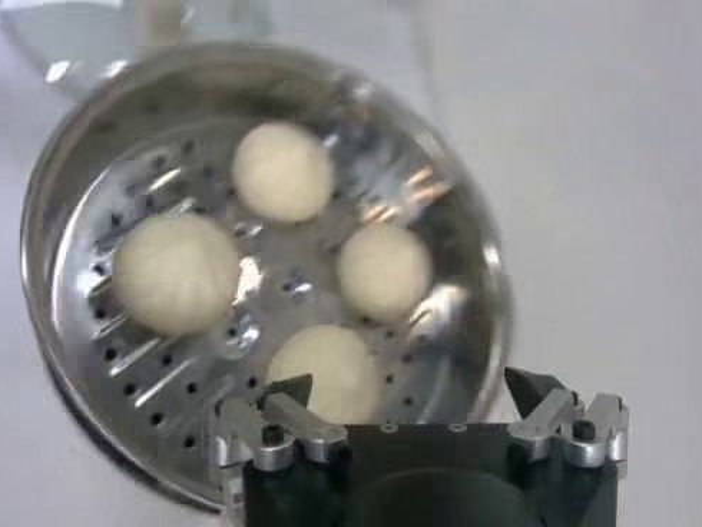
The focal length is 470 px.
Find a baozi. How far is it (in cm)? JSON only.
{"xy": [282, 171], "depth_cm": 33.2}
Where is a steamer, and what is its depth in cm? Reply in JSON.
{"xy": [33, 257], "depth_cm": 21.3}
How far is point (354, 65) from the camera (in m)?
0.681
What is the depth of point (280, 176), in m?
0.332
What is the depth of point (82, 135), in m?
0.250
